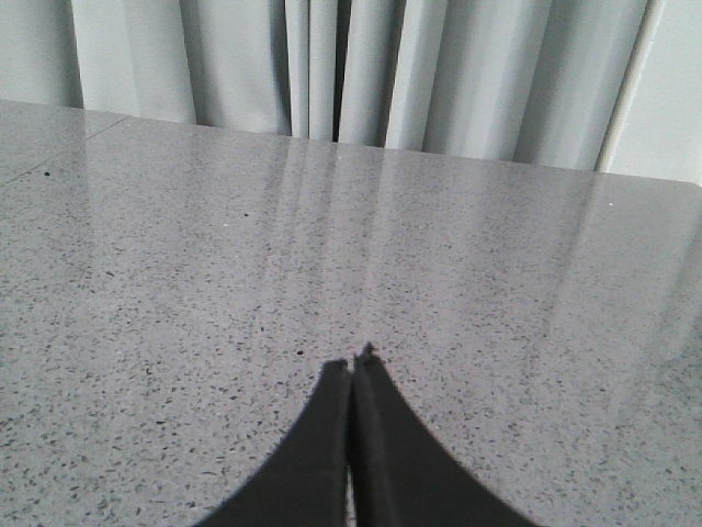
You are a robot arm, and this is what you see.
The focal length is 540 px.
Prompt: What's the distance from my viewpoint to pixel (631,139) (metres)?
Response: 0.650 metres

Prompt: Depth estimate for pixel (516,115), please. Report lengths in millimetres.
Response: 667 millimetres

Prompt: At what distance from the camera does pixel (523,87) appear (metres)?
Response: 0.652 metres

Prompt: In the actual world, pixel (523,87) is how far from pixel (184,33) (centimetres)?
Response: 40.5 centimetres

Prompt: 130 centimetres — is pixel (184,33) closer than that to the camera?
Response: yes

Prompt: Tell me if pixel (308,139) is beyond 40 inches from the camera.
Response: no

